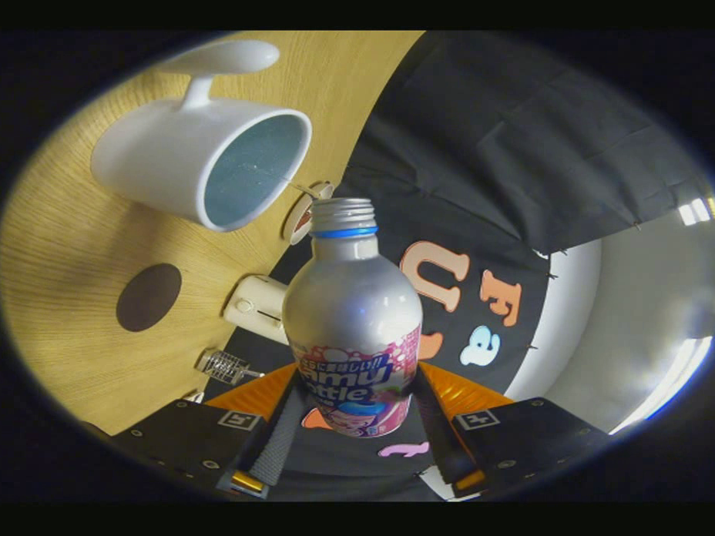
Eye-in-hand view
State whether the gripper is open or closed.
The gripper is closed around a bottle.

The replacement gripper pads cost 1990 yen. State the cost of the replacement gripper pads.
The replacement gripper pads cost 1990 yen.

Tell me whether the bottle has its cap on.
The bottle has no cap on, leaving its threaded neck exposed.

Depth of the spot at column 296, row 322 from the viewer? In m, please. Reply in plain English.
Looks like 0.100 m.

What distance separates the silver bottle at column 352, row 313 from the camera? In m, please. Reply in plain English.
Roughly 0.092 m from the viewpoint.

What is the depth value of the spot at column 348, row 338? In m, please. Reply in plain English.
Maybe 0.092 m.

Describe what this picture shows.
A wide-angle view shows a gripper holding a silver bottle with a pink label, with a white cup on a light wood-grain surface and colourful letters on a dark backdrop.

